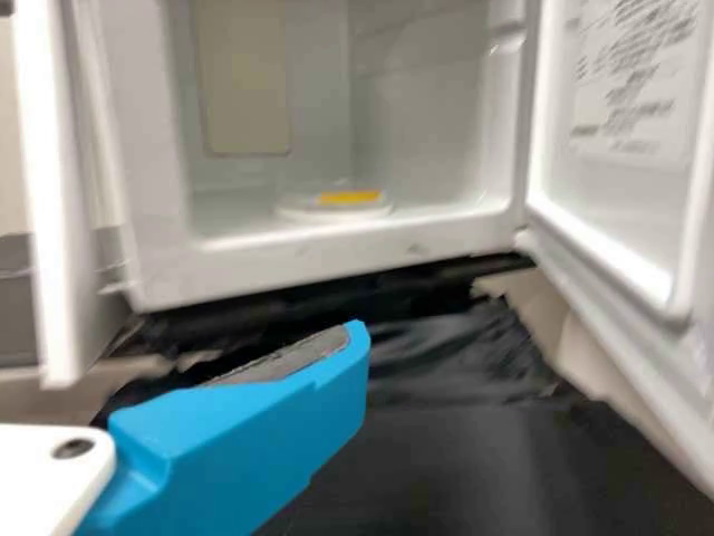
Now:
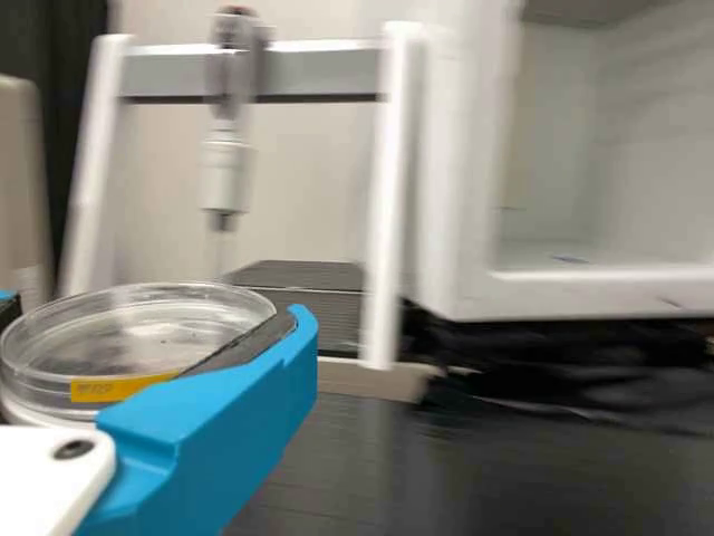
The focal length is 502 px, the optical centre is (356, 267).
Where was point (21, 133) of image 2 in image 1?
out of view
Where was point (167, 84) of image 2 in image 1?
out of view
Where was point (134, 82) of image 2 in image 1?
out of view
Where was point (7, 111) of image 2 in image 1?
out of view
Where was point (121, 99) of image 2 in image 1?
out of view
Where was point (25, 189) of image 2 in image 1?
out of view
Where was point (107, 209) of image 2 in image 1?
out of view
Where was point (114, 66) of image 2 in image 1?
out of view
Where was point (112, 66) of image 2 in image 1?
out of view
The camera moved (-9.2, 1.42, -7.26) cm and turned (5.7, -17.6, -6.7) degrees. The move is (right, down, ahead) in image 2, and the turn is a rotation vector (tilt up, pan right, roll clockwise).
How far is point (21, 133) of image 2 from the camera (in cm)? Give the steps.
Same point in image 1: out of view, so can't triangulate
Depth: about 40.5 cm
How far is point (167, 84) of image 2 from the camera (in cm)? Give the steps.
Same point in image 1: out of view, so can't triangulate
Depth: about 44.7 cm
